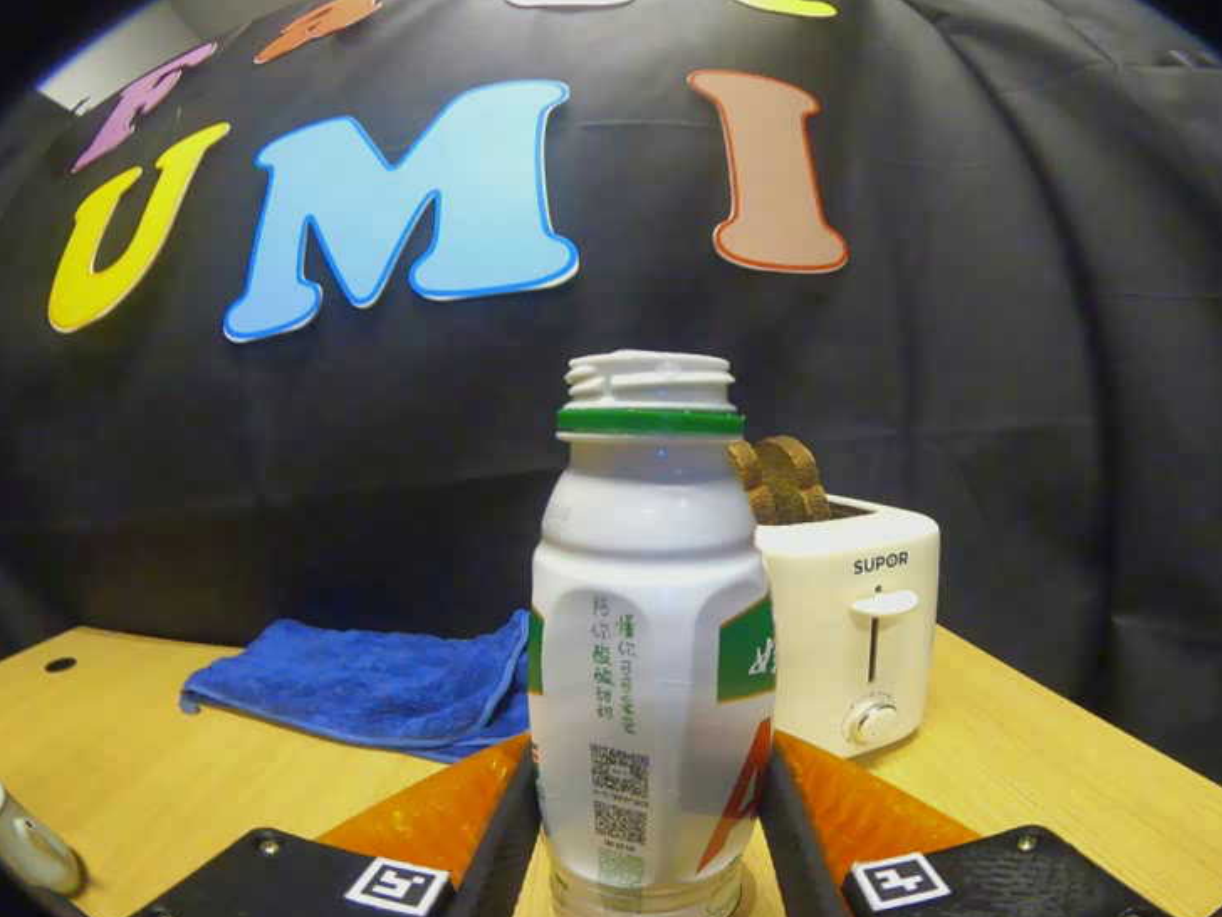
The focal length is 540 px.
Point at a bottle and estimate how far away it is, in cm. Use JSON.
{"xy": [652, 617], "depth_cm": 9.2}
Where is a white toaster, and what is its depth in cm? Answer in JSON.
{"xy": [853, 563], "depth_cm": 25.1}
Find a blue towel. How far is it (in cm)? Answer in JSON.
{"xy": [407, 692], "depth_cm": 34.6}
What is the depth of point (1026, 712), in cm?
29.4
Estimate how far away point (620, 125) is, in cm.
39.9
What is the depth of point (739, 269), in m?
0.443
